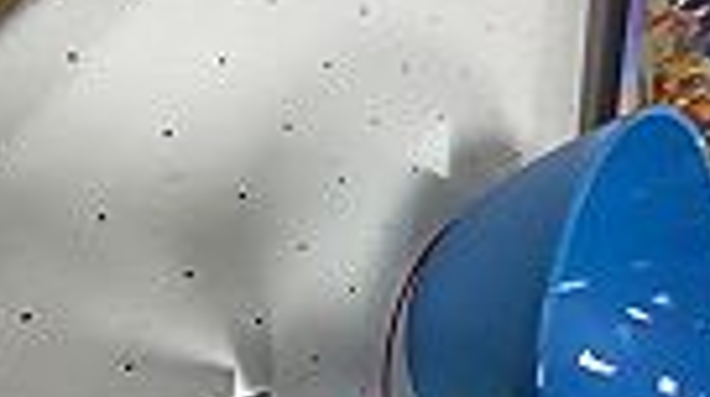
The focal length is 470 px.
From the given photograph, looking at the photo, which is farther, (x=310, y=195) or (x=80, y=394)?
(x=310, y=195)

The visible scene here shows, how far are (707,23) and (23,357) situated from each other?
0.973ft

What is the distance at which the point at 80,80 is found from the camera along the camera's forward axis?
4.25 inches

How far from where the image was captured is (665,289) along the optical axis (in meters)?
0.211

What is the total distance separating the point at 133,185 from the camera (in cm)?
11.5

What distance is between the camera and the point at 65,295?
0.346 ft

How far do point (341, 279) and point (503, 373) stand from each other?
6.2 cm

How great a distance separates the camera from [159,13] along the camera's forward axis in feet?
0.391

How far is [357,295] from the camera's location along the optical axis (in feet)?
0.535

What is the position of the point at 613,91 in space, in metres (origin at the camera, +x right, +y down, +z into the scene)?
(0.148, -0.061, 0.279)

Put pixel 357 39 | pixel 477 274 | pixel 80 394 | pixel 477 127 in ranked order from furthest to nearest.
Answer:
pixel 477 127
pixel 357 39
pixel 477 274
pixel 80 394

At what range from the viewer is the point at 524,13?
0.233m

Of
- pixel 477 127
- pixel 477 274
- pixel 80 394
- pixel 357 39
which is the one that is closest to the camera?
pixel 80 394

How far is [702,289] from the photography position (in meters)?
0.207

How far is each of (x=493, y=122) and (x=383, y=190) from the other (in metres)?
0.075

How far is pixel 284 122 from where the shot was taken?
0.470 feet

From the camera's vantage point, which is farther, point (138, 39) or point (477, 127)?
point (477, 127)

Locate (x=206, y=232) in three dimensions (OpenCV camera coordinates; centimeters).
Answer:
(-4.0, 0.9, 12.7)

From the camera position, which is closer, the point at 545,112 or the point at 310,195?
the point at 310,195

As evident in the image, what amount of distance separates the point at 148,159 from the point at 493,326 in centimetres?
9.6

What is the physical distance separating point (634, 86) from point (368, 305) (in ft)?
0.598

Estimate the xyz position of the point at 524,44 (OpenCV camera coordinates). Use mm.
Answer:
(81, -74, 232)

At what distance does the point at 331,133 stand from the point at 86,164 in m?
0.073
